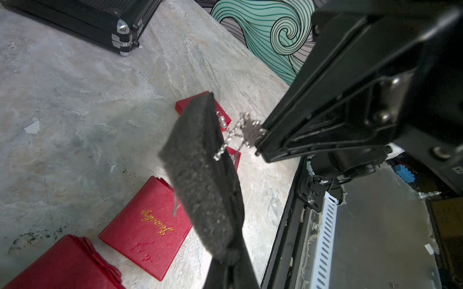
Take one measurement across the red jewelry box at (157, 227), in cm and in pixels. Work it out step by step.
Real span ≈ 8.2 cm
Edges: (126, 205), (181, 244)
Span in the image = √((181 − 126)² + (244 − 205)²) = 67 px
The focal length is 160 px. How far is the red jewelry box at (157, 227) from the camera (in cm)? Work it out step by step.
Depth = focal length × real span / span in the image = 160 × 8.2 / 67 = 19.6 cm
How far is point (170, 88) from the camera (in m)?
0.35
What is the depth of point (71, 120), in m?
0.25
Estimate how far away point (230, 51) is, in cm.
50.9
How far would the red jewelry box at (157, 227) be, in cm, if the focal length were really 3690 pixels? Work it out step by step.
Depth = focal length × real span / span in the image = 3690 × 8.2 / 67 = 451.6 cm
